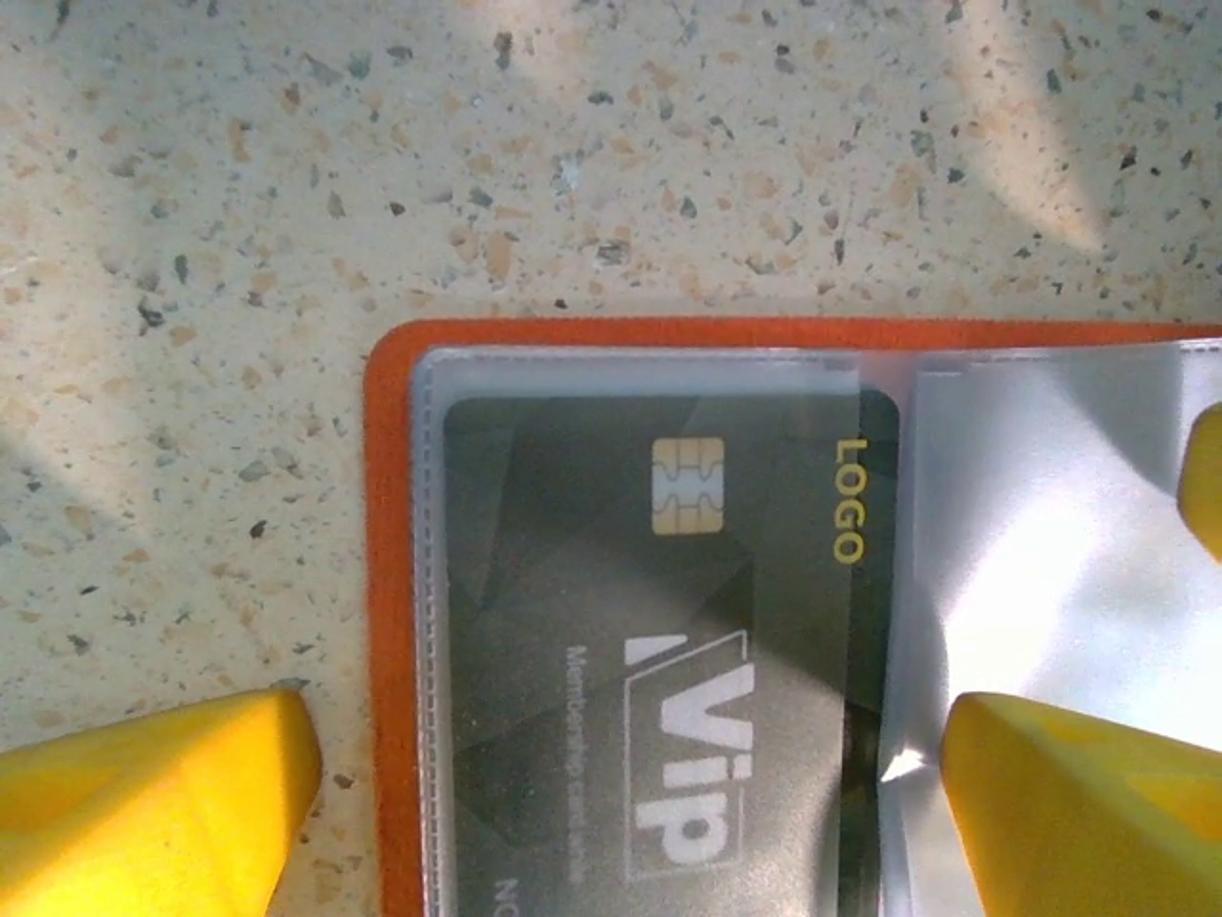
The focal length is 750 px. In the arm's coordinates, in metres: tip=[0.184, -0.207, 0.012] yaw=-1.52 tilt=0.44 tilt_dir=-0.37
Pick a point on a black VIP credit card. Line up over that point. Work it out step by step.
Black VIP credit card: pixel (669, 564)
Where the gripper would land: (621, 730)
Offset right in the image: about 0.004 m
Offset up in the image: about 0.022 m
Image right, in the arm's axes = (cos(yaw), sin(yaw)) = (cos(-1.52), sin(-1.52)) = (0.051, -0.999)
Image up, in the arm's axes = (-sin(yaw), cos(yaw)) = (0.999, 0.051)
Move = offset right * image right + offset up * image up = 0.004 * (0.051, -0.999) + 0.022 * (0.999, 0.051) = (0.022, -0.003) m
Target = tip + move = (0.184, -0.207) + (0.022, -0.003) = (0.206, -0.210) m
Length of the move = sqrt(0.022^2 + (-0.003)^2) = 0.022 m
Lined up to begin with (within 0.02 m)? 0.022 >= 0.02, so no
